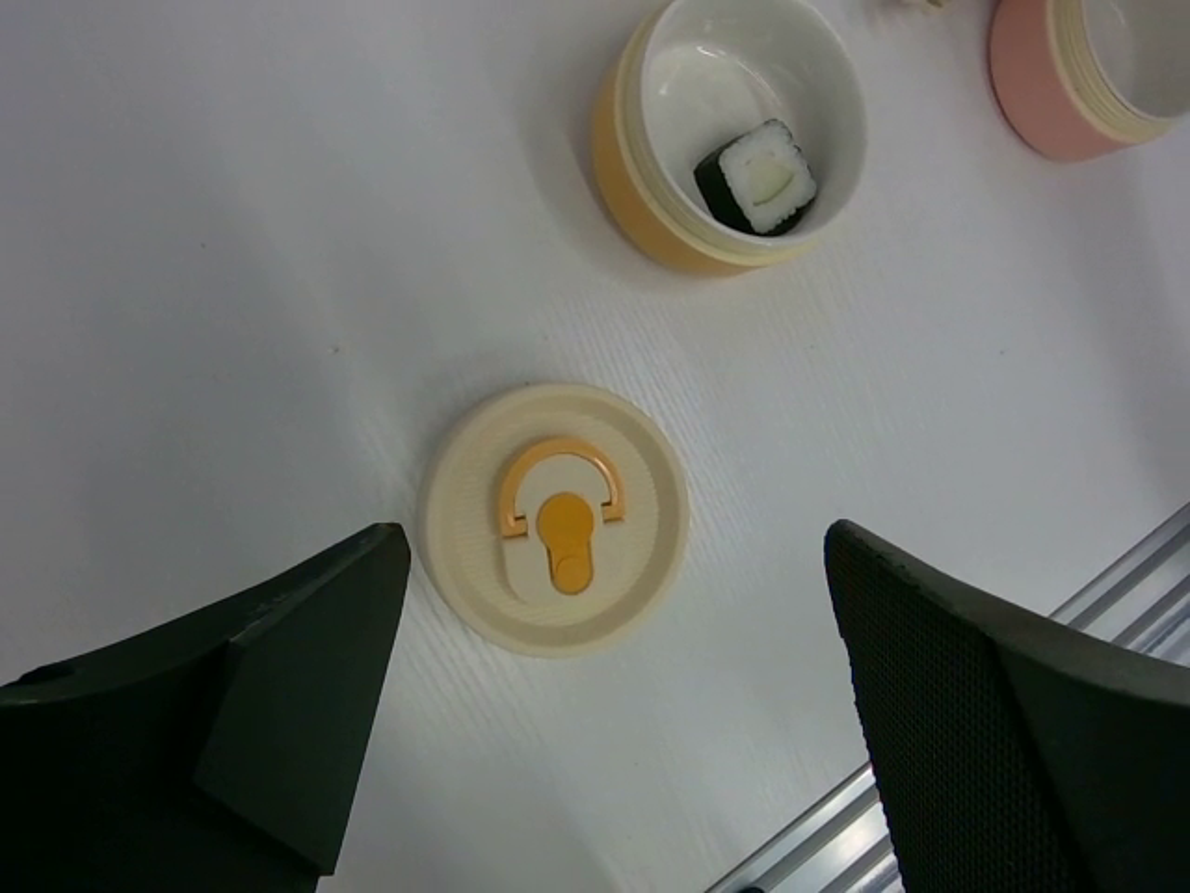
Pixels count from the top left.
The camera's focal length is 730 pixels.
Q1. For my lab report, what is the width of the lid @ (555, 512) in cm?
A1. roughly 11.4cm

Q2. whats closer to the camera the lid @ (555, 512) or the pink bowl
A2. the lid

